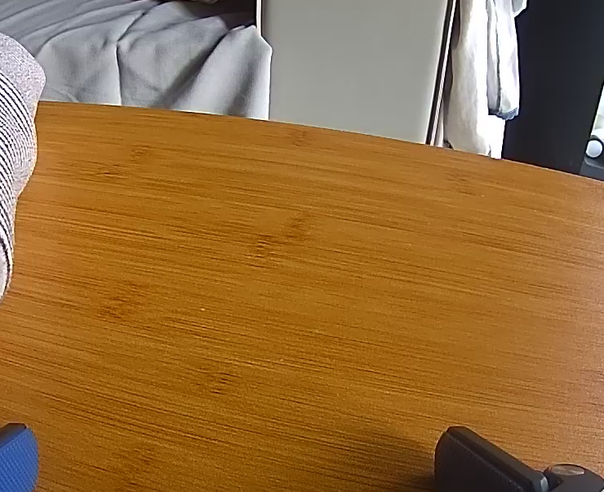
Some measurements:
Which is nearest the camera out of the beige armchair at column 359, row 6 and the spot at pixel column 210, row 436?
=> the spot at pixel column 210, row 436
please estimate depth for the spot at pixel column 193, row 440
=> 6.1 inches
Determine whether the spot at pixel column 19, row 205 is positioned farther from the camera than the spot at pixel column 570, row 404. Reply YES or NO.
=> YES
Camera distance of the spot at pixel column 510, row 396?
=> 6.9 inches
the camera and the spot at pixel column 106, row 95 more than 70 inches apart? Reply YES or NO.
=> NO
Report the depth value at the spot at pixel column 347, row 431.
=> 6.4 inches
